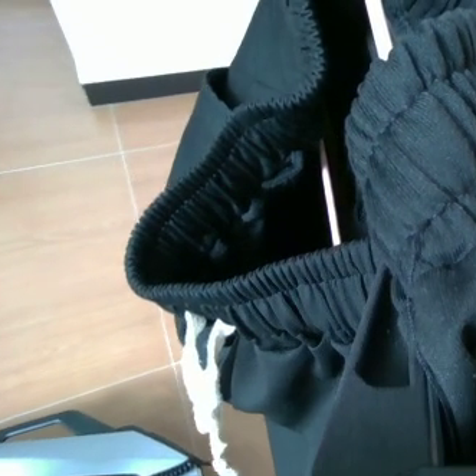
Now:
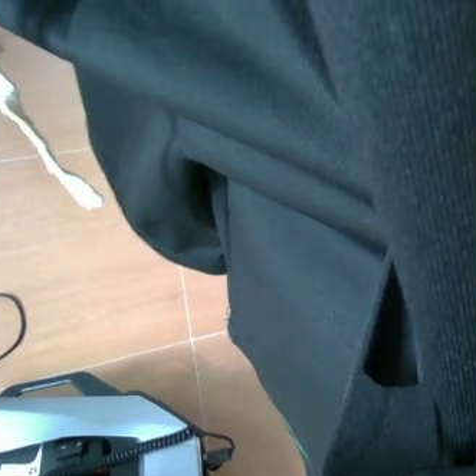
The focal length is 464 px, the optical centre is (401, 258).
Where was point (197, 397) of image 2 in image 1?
[184, 421]
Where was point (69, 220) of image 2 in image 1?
[29, 245]
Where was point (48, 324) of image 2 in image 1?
[16, 357]
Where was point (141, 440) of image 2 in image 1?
out of view
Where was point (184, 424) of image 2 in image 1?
[184, 457]
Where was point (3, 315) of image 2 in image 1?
out of view
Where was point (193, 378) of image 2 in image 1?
[178, 403]
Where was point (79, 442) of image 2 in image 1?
out of view
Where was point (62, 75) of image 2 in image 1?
[3, 85]
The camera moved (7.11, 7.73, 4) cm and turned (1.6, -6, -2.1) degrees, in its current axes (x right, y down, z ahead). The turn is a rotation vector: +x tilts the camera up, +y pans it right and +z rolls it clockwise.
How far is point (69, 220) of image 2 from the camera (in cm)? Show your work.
Match in image 1: (29, 245)
Lens distortion: too large to triangulate
Depth ~ 135.8 cm
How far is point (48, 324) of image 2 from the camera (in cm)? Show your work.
Match in image 1: (16, 357)
Lens distortion: too large to triangulate
Depth ~ 117.6 cm
